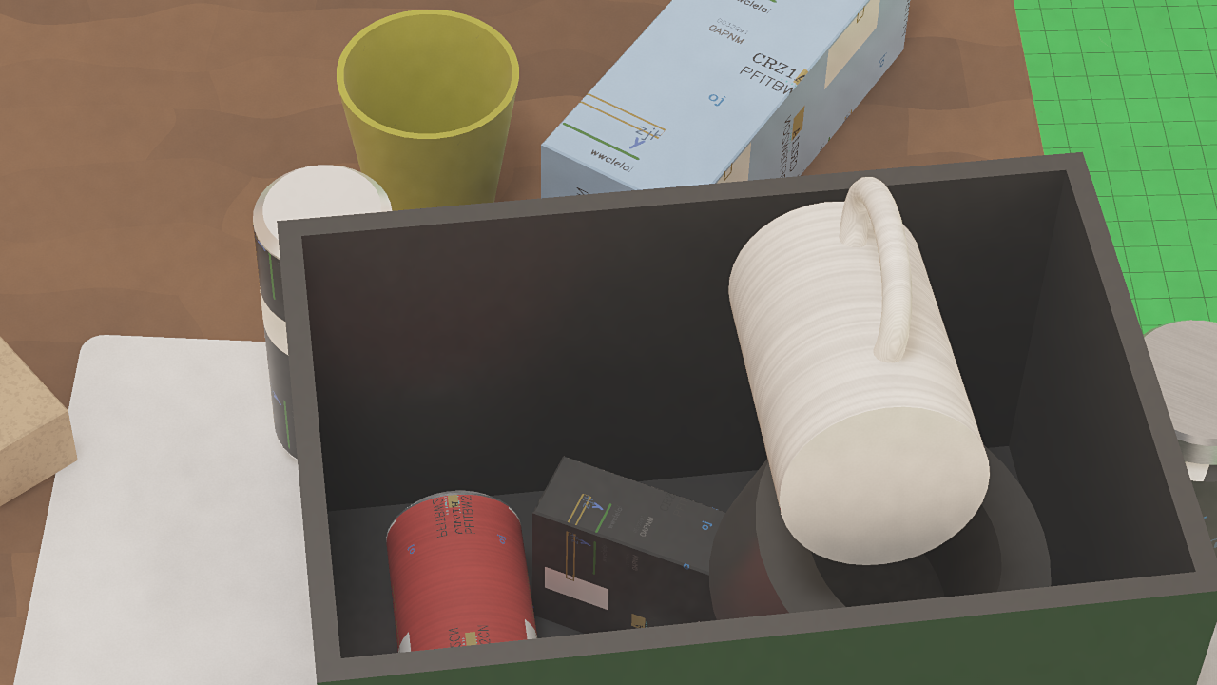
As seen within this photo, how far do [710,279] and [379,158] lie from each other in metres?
0.194

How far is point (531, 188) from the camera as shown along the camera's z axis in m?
1.305

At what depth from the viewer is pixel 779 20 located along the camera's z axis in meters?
1.277

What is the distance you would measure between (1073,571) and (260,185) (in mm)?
410

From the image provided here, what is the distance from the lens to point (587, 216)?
1067 millimetres

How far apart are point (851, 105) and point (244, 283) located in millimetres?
289

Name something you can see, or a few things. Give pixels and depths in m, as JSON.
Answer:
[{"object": "mug", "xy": [856, 382], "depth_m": 0.973}]

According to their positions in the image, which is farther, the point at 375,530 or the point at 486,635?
the point at 375,530

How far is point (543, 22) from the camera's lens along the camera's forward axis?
4.504ft

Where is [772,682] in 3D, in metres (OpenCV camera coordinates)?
(0.054, 0.113, 0.969)

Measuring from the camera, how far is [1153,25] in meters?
2.487

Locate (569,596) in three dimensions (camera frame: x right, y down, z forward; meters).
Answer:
(-0.015, 0.099, 1.131)

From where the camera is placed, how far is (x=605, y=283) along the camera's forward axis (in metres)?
1.098

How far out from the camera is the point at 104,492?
1190 millimetres

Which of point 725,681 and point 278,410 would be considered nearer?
point 725,681

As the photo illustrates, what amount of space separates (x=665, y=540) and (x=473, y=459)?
0.111 meters

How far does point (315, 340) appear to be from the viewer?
1100 mm

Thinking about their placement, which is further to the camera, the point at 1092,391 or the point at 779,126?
the point at 779,126
